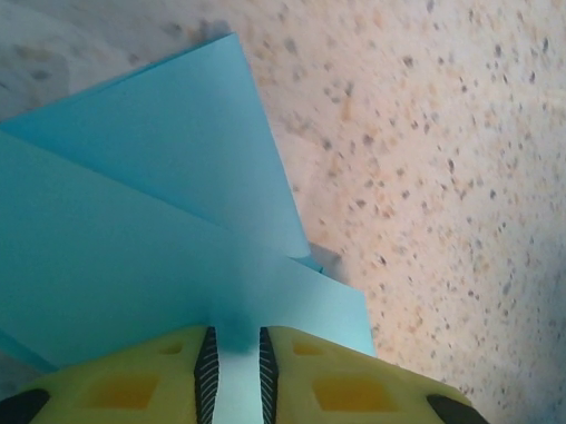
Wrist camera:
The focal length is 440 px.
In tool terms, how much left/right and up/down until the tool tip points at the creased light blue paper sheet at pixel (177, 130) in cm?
Left: 1.1 centimeters; up: 4.6 centimeters.
